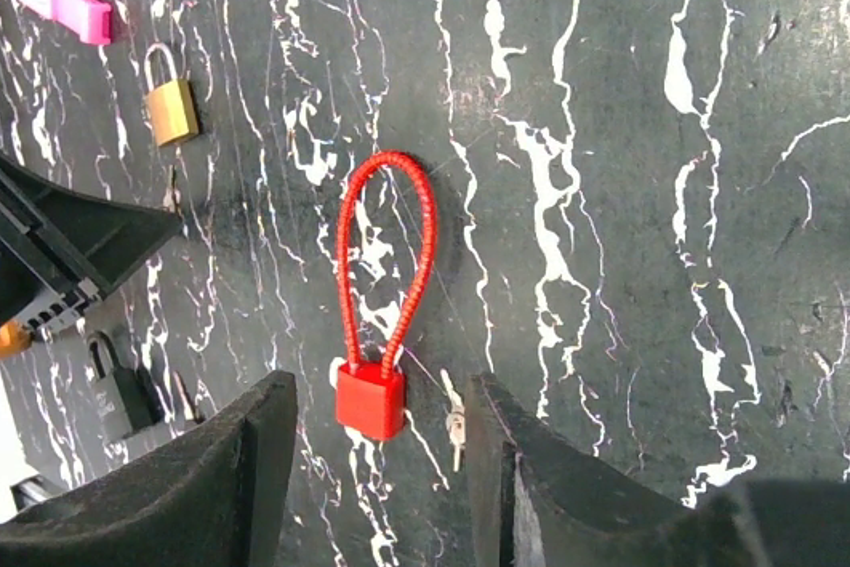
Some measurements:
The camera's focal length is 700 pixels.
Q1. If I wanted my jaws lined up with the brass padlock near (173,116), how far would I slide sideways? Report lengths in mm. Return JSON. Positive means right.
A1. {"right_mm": -126}

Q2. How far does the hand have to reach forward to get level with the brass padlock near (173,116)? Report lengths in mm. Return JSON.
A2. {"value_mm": 256}

